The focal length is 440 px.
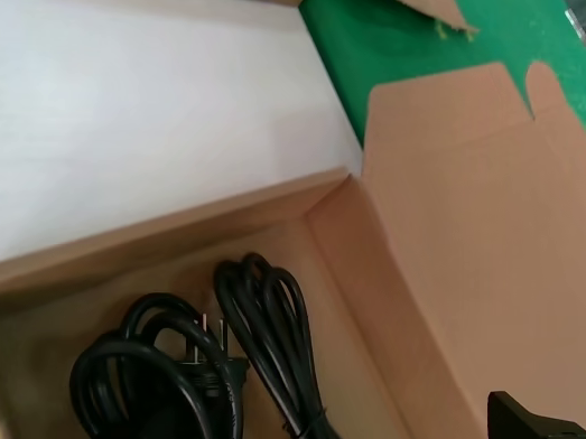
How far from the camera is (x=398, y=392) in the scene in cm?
25.2

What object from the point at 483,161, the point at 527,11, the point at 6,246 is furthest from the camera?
the point at 527,11

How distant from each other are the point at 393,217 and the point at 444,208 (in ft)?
0.121

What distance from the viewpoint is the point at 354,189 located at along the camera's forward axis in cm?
23.8

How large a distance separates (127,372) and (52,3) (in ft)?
0.697

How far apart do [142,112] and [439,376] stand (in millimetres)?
220

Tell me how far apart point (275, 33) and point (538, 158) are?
0.709 feet

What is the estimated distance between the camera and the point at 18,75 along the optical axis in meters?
0.225

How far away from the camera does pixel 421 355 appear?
236 mm

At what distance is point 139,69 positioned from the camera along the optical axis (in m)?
0.263

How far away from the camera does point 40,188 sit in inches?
8.15

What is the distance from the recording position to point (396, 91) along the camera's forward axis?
0.263 meters

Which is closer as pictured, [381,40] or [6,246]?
[6,246]

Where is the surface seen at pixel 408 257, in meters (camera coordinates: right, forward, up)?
(0.063, 0.237, -0.020)

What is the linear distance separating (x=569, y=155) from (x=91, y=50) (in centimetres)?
33.5

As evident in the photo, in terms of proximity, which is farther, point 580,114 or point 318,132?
point 580,114

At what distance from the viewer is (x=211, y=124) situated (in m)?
0.272

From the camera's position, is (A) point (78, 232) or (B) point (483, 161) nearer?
(A) point (78, 232)

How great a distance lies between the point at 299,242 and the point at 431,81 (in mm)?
133

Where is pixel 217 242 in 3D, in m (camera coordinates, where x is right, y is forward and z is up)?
(-0.039, 0.231, -0.012)

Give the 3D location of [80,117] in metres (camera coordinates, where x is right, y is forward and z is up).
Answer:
(-0.110, 0.232, 0.053)

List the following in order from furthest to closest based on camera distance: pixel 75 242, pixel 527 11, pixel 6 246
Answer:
pixel 527 11 → pixel 6 246 → pixel 75 242

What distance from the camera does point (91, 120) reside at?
234 mm
